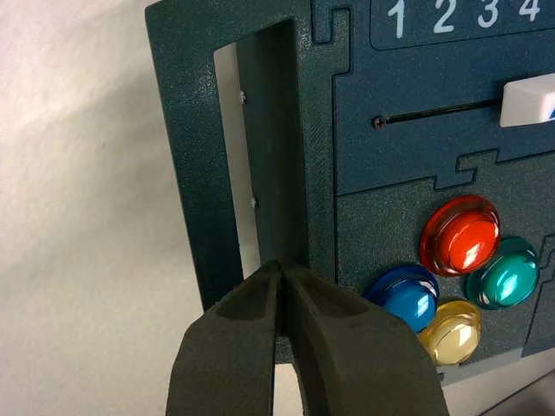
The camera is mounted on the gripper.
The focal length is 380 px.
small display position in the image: not visible
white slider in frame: YES
